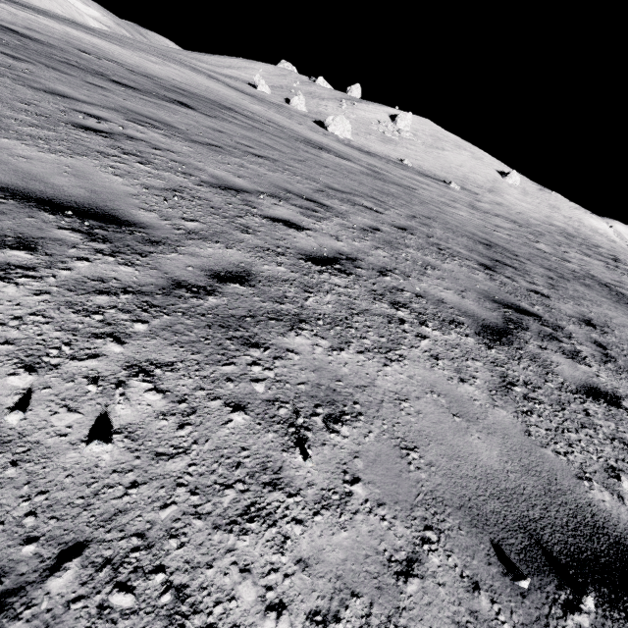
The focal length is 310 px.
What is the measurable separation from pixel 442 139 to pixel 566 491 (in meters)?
76.7

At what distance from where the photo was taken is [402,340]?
106 inches

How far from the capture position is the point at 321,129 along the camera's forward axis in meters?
36.9

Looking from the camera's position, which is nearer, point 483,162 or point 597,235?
point 597,235

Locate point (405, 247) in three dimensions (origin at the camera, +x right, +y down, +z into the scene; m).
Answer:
(1.65, -1.19, 5.65)

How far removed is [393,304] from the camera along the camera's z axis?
3287mm

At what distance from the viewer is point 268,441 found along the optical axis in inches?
56.6

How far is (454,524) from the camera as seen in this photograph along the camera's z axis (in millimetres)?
1427

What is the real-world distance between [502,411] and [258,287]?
2115mm

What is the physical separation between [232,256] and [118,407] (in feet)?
5.90

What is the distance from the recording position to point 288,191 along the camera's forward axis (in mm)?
5898

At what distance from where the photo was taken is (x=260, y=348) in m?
1.95

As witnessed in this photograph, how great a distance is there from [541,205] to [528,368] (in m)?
72.3

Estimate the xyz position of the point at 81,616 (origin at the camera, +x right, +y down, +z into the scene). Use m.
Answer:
(-0.62, 0.81, 0.85)

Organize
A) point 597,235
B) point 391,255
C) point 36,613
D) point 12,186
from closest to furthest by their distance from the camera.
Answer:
point 36,613 < point 12,186 < point 391,255 < point 597,235

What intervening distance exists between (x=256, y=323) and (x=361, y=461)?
110cm

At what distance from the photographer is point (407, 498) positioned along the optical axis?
4.75ft

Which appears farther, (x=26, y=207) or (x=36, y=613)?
(x=26, y=207)

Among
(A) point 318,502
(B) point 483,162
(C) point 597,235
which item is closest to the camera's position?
(A) point 318,502

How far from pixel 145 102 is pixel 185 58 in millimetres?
71700

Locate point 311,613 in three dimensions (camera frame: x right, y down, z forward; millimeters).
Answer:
(-8, 957, 1003)

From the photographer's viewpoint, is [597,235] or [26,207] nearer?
[26,207]

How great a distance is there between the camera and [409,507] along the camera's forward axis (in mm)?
1414
